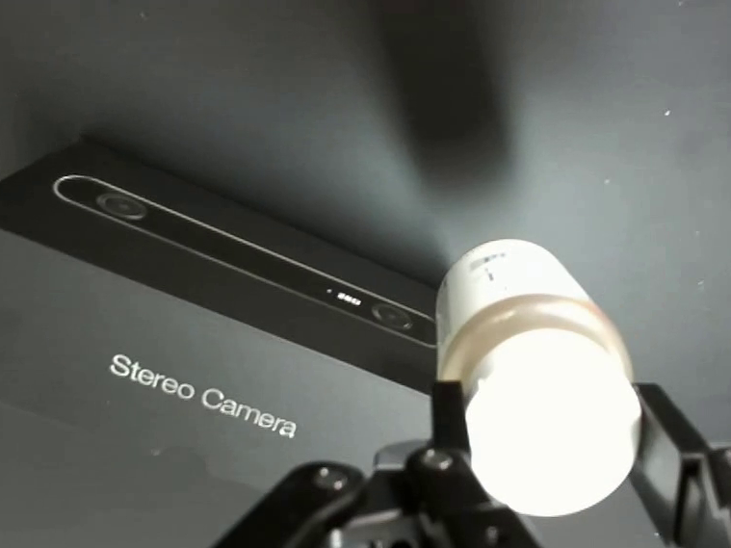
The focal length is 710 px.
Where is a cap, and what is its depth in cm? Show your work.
Location: (553, 432)
Opposite edges: (553, 329), (553, 515)
Size in pixels = 515 − 329 = 186 px
Actual size ≈ 4.4 cm
Distance from the camera = focal length × actual size / size in pixels = 710 × 4.4 / 186 = 16.8 cm
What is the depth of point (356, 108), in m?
0.317
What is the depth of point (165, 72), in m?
0.311
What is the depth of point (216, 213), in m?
0.321
